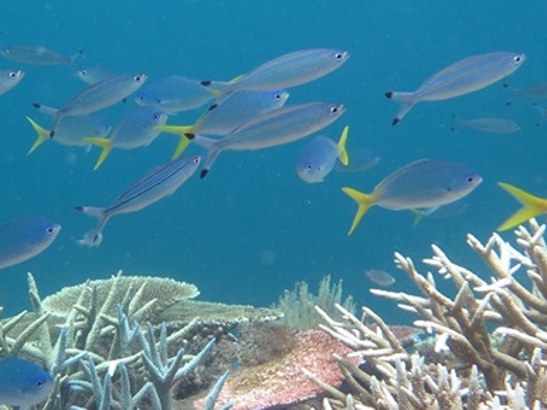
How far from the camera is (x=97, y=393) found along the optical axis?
3.40 meters

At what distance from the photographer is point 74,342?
4.41 m

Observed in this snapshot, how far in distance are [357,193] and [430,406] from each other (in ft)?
8.08

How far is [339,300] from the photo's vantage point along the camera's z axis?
754 cm

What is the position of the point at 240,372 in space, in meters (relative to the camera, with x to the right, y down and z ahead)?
(-0.25, 1.16, 4.58)

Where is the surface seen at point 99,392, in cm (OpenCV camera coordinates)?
(-92, 99, 338)

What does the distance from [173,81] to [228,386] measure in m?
2.95

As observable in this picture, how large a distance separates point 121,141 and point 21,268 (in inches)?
1261

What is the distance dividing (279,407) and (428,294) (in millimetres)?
1095

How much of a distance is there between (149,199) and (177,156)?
0.58 meters

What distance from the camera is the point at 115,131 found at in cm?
571

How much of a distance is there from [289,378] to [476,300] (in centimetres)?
124

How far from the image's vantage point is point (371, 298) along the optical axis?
27.9 meters

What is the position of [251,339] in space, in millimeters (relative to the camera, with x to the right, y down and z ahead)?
(-178, 994, 4890)

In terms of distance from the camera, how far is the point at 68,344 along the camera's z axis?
433 centimetres

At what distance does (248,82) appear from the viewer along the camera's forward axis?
553 centimetres

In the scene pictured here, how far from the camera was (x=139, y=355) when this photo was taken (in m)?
3.80

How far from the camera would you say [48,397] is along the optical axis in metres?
3.69
